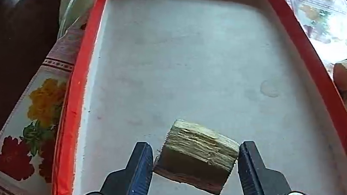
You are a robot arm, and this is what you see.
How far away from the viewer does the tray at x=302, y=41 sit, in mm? 253
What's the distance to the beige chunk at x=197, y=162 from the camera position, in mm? 111
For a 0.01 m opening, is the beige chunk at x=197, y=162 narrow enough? no
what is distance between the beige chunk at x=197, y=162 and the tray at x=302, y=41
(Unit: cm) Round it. 20
